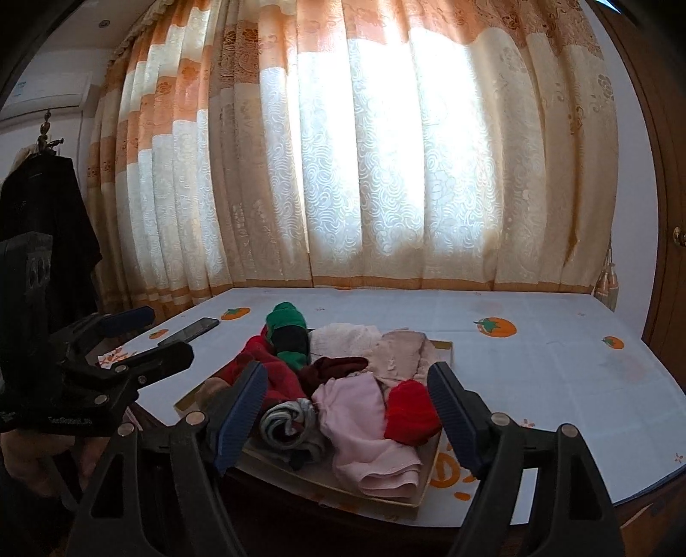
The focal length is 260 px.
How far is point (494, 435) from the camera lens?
0.07m

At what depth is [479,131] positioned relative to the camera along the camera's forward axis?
0.50 metres

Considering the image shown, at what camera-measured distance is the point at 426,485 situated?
17.2cm

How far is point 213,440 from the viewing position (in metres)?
0.07

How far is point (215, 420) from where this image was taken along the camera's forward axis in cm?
7.3

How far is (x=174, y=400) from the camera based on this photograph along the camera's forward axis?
32.8cm

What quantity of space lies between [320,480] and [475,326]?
41.1 centimetres

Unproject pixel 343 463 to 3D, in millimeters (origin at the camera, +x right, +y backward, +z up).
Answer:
(-3, -200, -150)

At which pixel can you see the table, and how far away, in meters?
(558, 373), 0.302 meters

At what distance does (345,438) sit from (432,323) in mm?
363

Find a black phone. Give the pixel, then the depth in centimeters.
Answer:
(189, 332), 56.4 centimeters

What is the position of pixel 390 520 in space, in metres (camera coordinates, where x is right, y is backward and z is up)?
(0.036, -0.155, -0.184)

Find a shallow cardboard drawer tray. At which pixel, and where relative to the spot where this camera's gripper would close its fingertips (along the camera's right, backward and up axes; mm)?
(425, 484), offset (67, -48, -127)

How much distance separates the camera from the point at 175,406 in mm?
293

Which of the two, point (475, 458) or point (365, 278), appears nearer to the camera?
point (475, 458)

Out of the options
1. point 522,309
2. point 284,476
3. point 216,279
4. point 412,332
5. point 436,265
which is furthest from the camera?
point 216,279

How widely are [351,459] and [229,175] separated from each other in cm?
87.0

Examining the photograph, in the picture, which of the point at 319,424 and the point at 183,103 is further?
the point at 183,103

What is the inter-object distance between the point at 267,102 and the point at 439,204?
0.59 metres

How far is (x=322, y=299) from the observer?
0.72 m

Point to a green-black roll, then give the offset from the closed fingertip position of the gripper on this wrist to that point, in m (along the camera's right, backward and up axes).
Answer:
[290,339], offset (-0.083, -0.244, -0.027)
